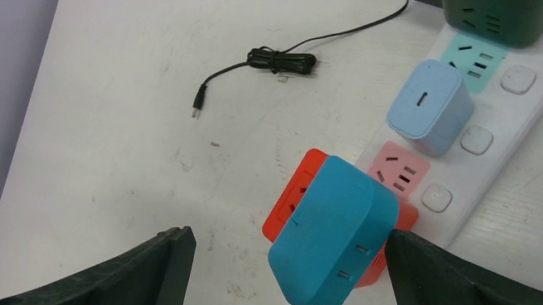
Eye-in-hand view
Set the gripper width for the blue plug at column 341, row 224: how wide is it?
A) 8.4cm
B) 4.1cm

B

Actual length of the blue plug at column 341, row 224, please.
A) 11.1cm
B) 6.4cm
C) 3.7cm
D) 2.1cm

B

